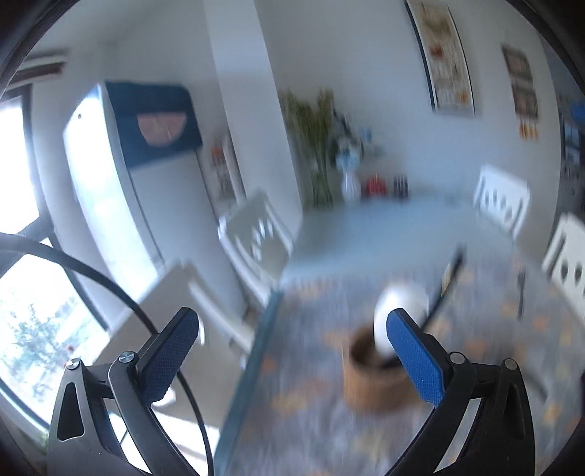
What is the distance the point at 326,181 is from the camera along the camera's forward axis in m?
1.012

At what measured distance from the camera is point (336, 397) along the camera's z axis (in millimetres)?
279

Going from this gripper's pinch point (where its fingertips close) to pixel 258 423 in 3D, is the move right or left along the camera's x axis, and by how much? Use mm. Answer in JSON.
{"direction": "left", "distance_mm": 48}

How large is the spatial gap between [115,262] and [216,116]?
92.5 centimetres

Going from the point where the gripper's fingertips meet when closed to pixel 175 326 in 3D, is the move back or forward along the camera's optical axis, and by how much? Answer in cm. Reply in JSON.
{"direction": "back", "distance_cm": 4.5}

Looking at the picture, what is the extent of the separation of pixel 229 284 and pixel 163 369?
141.2 centimetres

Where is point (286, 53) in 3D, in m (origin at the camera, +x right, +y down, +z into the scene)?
(-0.020, -0.869, 0.764)

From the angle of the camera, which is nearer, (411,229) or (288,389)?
(288,389)

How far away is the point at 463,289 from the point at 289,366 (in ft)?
1.334

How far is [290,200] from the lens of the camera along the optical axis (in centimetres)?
96.2

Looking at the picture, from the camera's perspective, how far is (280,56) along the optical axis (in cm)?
77.4

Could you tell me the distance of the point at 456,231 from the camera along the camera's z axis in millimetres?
607

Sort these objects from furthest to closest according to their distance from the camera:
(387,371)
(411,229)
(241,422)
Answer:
(411,229) > (241,422) > (387,371)

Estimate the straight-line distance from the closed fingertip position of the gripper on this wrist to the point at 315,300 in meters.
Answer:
0.371

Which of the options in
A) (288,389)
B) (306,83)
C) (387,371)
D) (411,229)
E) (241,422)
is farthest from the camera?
(306,83)

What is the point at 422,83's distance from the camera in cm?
72.1

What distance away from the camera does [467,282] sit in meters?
0.400

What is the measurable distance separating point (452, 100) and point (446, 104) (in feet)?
0.156

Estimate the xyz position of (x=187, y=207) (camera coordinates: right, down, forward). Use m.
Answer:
(-0.532, -0.184, 1.064)

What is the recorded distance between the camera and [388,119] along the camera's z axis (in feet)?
2.818

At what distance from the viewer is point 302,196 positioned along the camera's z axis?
101.6cm

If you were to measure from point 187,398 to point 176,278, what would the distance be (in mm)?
260

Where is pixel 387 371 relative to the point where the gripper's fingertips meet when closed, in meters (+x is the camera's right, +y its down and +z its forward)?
(0.110, 0.110, 0.077)

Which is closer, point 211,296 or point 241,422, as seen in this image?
point 241,422

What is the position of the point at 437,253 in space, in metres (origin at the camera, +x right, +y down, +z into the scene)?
(0.413, 0.031, 0.535)

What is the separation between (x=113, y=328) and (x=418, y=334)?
1.340 feet
